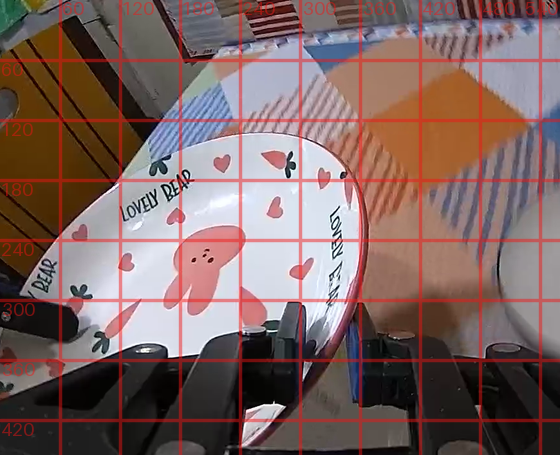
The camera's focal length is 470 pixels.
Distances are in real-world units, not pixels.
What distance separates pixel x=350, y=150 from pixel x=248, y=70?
25.8 cm
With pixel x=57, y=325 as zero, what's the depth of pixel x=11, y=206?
44.8 cm
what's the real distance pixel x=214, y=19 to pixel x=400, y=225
145.6 cm
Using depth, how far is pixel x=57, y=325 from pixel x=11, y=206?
55.0 cm
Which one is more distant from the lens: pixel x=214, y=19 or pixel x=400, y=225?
pixel x=214, y=19
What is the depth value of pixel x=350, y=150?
45.2 cm
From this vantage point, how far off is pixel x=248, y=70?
63.6 cm
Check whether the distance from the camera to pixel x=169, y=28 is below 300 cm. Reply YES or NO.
YES
